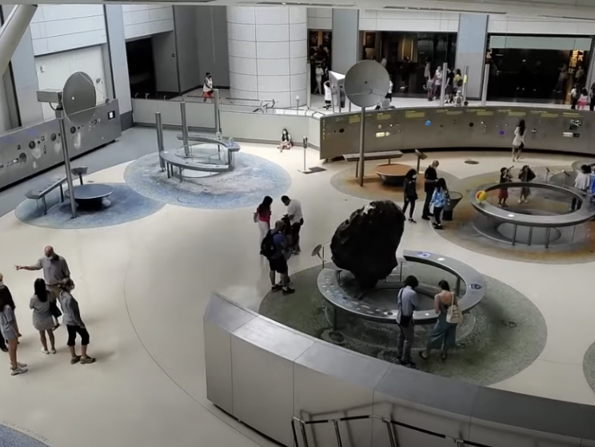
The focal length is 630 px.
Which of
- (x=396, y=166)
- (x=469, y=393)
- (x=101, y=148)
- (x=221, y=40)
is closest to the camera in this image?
(x=469, y=393)

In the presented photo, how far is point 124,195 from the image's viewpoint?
59.9 ft

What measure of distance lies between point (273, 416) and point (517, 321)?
17.3 ft

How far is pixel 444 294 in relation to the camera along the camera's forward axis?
379 inches

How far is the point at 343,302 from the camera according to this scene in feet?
34.9

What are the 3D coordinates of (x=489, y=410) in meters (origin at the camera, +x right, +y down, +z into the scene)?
(1.96, 1.91, 6.40)

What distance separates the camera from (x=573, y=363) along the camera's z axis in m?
9.98

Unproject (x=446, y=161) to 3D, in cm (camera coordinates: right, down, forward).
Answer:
(512, -213, 2150)

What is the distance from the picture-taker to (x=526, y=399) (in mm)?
6537

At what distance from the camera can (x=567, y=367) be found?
9880mm

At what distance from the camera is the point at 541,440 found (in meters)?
6.12

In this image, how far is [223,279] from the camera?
1299 centimetres

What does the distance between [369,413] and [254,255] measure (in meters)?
7.36

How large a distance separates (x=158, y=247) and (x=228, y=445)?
7.11 m

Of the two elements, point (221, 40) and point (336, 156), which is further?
point (221, 40)

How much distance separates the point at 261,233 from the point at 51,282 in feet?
15.4

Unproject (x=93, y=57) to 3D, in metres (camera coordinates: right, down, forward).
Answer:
(-8.17, -6.66, 25.18)

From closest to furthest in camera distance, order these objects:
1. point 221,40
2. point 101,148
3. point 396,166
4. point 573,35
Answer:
1. point 396,166
2. point 101,148
3. point 573,35
4. point 221,40

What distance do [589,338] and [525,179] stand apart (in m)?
7.38

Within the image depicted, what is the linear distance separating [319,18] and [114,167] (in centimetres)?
1504

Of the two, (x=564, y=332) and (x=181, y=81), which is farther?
(x=181, y=81)

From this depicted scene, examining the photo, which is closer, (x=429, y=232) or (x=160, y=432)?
(x=160, y=432)

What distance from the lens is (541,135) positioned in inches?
876
